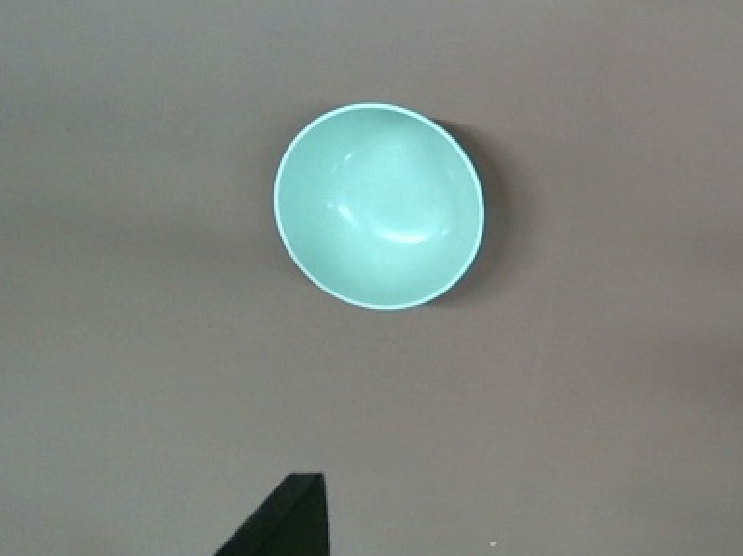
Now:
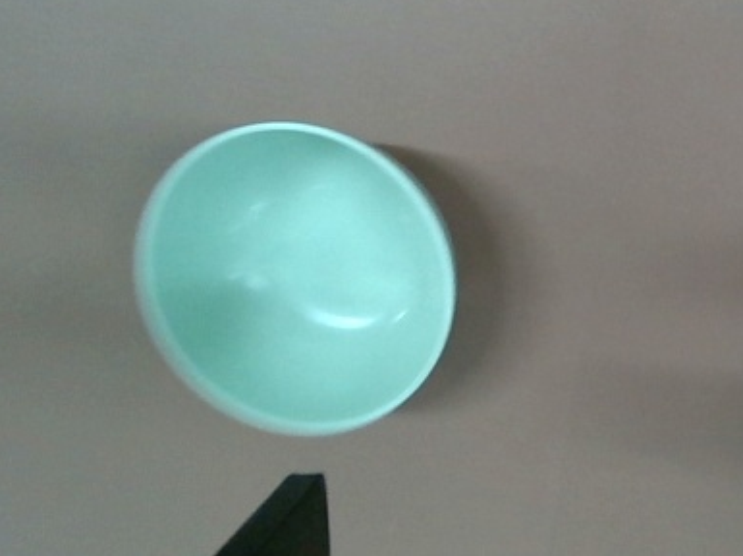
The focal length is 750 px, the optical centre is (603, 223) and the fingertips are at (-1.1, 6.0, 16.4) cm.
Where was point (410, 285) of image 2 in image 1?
[447, 216]
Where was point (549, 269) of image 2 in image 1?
[544, 210]
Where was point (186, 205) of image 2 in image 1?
[306, 155]
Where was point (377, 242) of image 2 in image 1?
[428, 186]
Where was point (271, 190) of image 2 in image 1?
[358, 147]
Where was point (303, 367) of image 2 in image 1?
[369, 266]
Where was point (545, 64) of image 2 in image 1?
[546, 69]
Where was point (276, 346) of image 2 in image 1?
[355, 252]
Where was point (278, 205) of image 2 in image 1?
[362, 157]
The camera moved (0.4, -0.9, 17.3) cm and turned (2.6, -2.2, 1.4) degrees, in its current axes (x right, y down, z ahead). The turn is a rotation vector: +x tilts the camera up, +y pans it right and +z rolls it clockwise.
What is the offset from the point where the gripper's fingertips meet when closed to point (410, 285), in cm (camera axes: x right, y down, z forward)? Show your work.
In image 1: (447, 216)
Lens distortion: small
With the camera's turn undone = (447, 216) rotated by (-2.6, 2.2, -1.4) degrees = (477, 253)
Disparity in x = 477 − 410 = 67 px
Pixels from centre = 477 − 603 = -126 px
Depth = (focal length × move right − pixels from centre × move ahead) / disparity = (750 × 0.4 − (-126) × 17.3) / 67 = (300 − (-2179.8)) / 67 = 2479.8 / 67 = 37.0 cm
Right of the camera = (x − centre x) × depth / focal length = (410 − 603) × 37.0 / 750 = -9.5 cm
Down from the camera = (y − centre y) × depth / focal length = (285 − 223) × 37.0 / 750 = 3.1 cm
Offset = (right, down, depth) − fingertips = (-9.5, 3.1, 37.0) − (-1.1, 6.0, 16.4) = (-8.4, -2.9, 20.6) cm
Between the fingers? no
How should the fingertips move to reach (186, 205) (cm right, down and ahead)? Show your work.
In image 1: (306, 155)
Lens distortion: small
With the camera's turn undone = (306, 155) rotated by (-2.6, 2.2, -1.4) degrees = (338, 197)
Disparity in x = 338 − 186 = 152 px
Pixels from centre = 338 − 603 = -265 px
Depth = (focal length × move right − pixels from centre × move ahead) / disparity = (750 × 0.4 − (-265) × 17.3) / 152 = (300 − (-4584.5)) / 152 = 4884.5 / 152 = 32.1 cm
Right of the camera ≈ -18.0 cm
Down from the camera ≈ -0.8 cm
Offset = (right, down, depth) − fingertips = (-18.0, -0.8, 32.1) − (-1.1, 6.0, 16.4) = (-16.9, -6.8, 15.7) cm
Between the fingers? no
